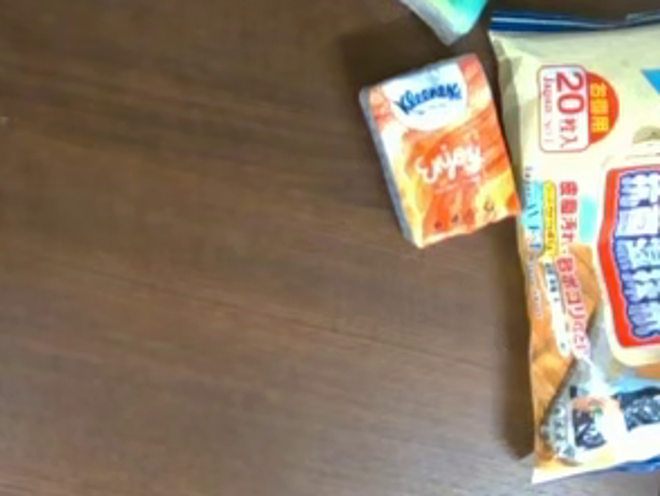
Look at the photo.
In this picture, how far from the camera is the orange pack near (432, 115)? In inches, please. Approx. 12.2 inches.
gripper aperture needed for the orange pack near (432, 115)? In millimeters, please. Approx. 53 millimeters.
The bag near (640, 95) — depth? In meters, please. Approx. 0.319 meters.
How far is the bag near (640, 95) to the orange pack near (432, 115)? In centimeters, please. Approx. 9.4 centimeters.
